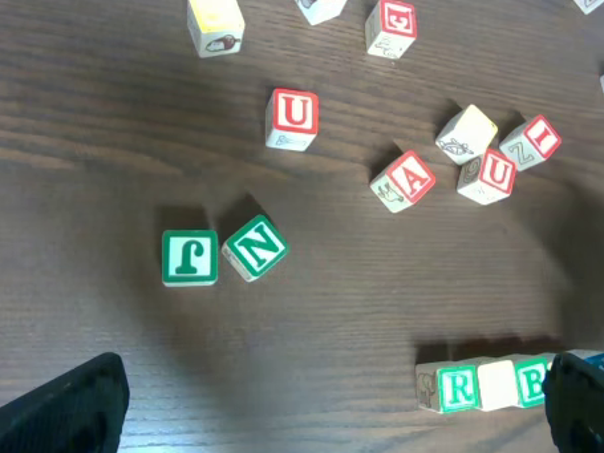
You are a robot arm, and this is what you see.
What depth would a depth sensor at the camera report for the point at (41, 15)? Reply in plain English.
Its depth is about 28.9 centimetres.

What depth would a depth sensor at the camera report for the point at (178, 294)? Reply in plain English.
Its depth is about 27.6 centimetres.

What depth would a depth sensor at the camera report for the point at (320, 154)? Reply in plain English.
Its depth is about 32.1 centimetres.

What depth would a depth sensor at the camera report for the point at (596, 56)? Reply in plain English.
Its depth is about 42.5 centimetres.

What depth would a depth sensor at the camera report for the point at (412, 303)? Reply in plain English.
Its depth is about 31.6 centimetres.

